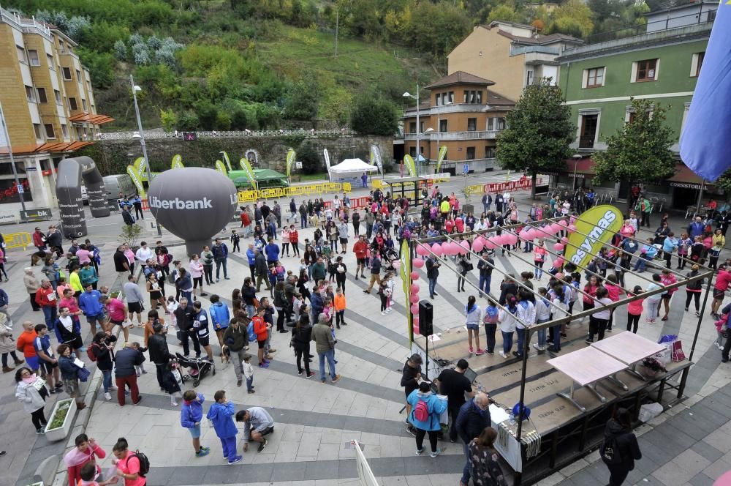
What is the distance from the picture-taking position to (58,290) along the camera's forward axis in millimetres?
10578

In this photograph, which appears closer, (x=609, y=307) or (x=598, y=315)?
(x=609, y=307)

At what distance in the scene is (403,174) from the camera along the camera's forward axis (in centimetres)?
4419

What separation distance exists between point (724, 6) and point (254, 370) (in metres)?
9.55

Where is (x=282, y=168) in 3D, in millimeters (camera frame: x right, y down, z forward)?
(-9509, -8504, 46406)

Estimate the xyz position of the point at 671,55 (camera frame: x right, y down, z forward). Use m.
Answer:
(16.42, -10.03, 21.73)

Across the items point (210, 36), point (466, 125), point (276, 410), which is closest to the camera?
point (276, 410)

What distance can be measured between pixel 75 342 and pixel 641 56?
29109 millimetres

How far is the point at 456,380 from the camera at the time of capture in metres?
6.75

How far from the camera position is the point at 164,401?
8.48 metres

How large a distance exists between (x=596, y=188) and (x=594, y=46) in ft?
28.7

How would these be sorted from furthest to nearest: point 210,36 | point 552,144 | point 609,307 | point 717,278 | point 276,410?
point 210,36, point 552,144, point 717,278, point 276,410, point 609,307

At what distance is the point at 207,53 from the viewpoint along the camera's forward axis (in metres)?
56.0

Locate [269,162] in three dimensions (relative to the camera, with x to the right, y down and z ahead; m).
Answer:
(-10.88, -9.15, 45.84)

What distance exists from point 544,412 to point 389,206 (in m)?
16.7

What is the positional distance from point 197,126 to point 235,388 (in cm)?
4148

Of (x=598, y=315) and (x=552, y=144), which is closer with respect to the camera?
(x=598, y=315)

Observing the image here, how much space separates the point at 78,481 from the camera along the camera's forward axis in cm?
575

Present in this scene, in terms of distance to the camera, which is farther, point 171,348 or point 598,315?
point 171,348

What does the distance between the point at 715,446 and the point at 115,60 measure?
63.8 meters

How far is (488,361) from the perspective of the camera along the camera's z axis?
8.12 meters

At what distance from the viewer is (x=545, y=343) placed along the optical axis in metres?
8.72

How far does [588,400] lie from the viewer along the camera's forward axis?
6840 mm
